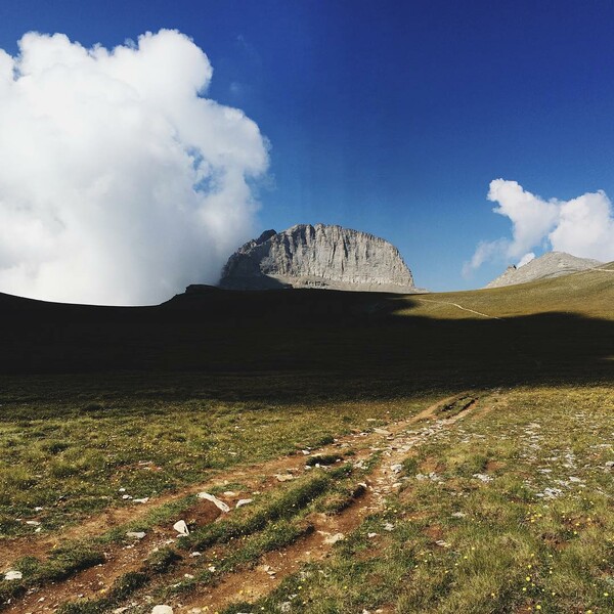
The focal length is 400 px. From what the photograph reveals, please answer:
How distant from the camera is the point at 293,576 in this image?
10297mm

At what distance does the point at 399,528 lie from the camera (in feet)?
41.7

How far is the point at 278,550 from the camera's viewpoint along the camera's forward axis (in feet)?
38.9

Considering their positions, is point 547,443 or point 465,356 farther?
point 465,356

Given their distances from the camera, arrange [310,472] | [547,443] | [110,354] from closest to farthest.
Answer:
1. [310,472]
2. [547,443]
3. [110,354]

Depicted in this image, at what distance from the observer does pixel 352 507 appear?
14.8m

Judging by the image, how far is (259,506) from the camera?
47.1 ft

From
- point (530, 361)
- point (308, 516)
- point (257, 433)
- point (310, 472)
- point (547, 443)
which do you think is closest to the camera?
point (308, 516)

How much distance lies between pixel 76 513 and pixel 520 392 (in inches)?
1693

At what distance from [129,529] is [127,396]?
29930 millimetres

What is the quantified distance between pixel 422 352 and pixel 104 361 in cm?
5900

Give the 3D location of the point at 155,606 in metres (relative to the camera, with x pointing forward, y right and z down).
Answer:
(9.24, -3.53, 6.95)

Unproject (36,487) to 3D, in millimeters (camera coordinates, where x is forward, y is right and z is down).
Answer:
(16109, -10958, 7312)

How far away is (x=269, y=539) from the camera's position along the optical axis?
1214 centimetres

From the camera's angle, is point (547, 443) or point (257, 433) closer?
point (547, 443)

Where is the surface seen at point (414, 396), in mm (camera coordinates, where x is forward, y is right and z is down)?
(41969, 11387, 9444)

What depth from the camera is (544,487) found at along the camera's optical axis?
50.0 feet

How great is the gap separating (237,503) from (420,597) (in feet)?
25.5

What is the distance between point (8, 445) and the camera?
22.3m

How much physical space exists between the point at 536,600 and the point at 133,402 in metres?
35.6

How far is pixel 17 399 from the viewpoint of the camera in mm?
38094

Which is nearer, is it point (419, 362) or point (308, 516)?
point (308, 516)

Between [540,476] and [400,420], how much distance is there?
618 inches
